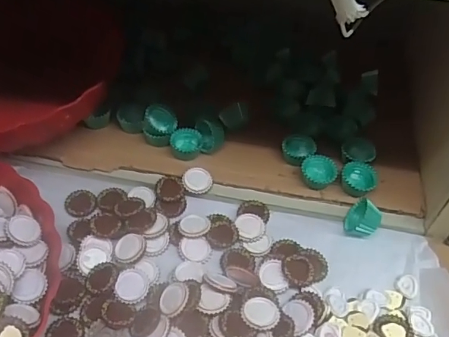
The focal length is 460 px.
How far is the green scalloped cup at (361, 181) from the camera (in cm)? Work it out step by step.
Edge pixels: (340, 179), (378, 179)
Physical span ≈ 3.5 cm
Apparent span = 378 - 340 = 38 px
Depth = focal length * physical span / apparent span = 460 * 3.5 / 38 = 42.4 cm
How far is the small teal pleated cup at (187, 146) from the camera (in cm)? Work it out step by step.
Edge pixels: (169, 144), (202, 144)
Physical span ≈ 3.2 cm
Apparent span = 202 - 169 = 33 px
Depth = focal length * physical span / apparent span = 460 * 3.2 / 33 = 44.6 cm
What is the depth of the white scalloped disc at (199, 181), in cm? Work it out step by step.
Edge pixels: (182, 181), (213, 181)
Physical span ≈ 2.9 cm
Apparent span = 213 - 182 = 31 px
Depth = focal length * physical span / apparent span = 460 * 2.9 / 31 = 43.0 cm
